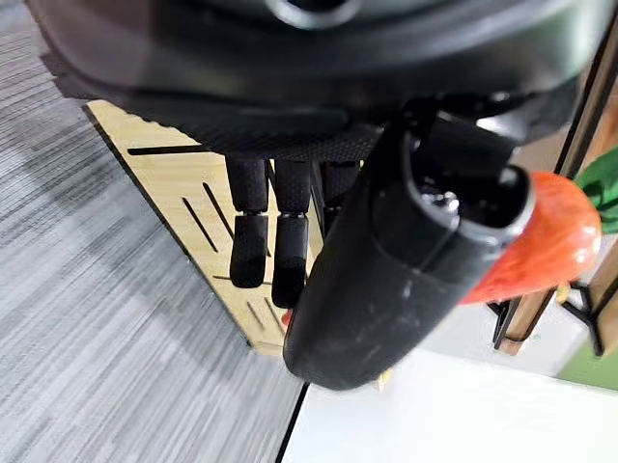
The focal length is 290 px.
<question>Tell me how far it is between the spot at pixel (129, 177) and the spot at pixel (178, 267). Give it in inches. Just the number.</question>
<answer>12.2</answer>
<question>How far into the scene is the spot at pixel (129, 177), counting from the camera, in inches? Just the number.</question>
<answer>31.4</answer>
<question>distance from camera to the spot at pixel (34, 425), in inches? Just the number.</question>
<answer>24.8</answer>
<question>Give me the range from the camera to the spot at pixel (260, 155). Give it in inches. Just the number.</question>
<answer>3.1</answer>
<question>Where along the depth axis is the spot at pixel (101, 337), counting from the camera, in inches? Just the number.</question>
<answer>29.9</answer>
<question>Work out whether the spot at pixel (178, 267) or the spot at pixel (208, 225) is the more distant one.</question>
<answer>spot at pixel (178, 267)</answer>
<question>What distance is there between the spot at pixel (34, 425) and the spot at pixel (101, 337), in inches? Just the number.</question>
<answer>8.4</answer>
<question>depth from camera for the spot at pixel (359, 216)
Give it in inches. Just the number.</question>
<answer>2.3</answer>
